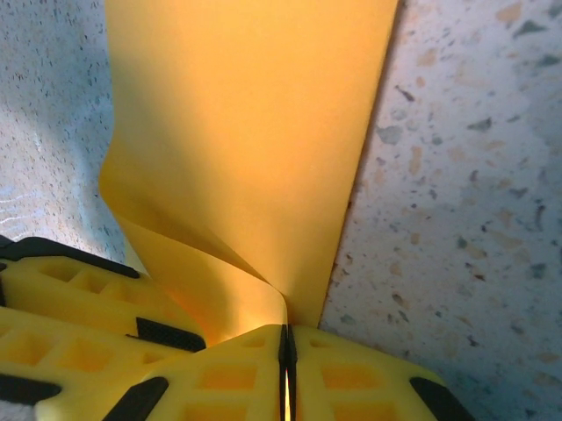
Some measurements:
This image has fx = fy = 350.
Camera-to-spot at pixel x=290, y=293 range?

0.087m

Let me know the depth of the spot at pixel x=116, y=351.

0.084m

What's the camera depth reading for the spot at pixel x=193, y=168?

0.097m

Camera-wise, the spot at pixel x=220, y=57 or the spot at pixel x=391, y=74, which is closer?

The spot at pixel x=391, y=74

How far away does the spot at pixel x=307, y=119 sit from the point where this was shot?

0.070m

the depth at the spot at pixel x=283, y=356?

0.074m

I want to know how far the spot at pixel x=290, y=293 is from the spot at pixel x=307, y=119.

0.043m

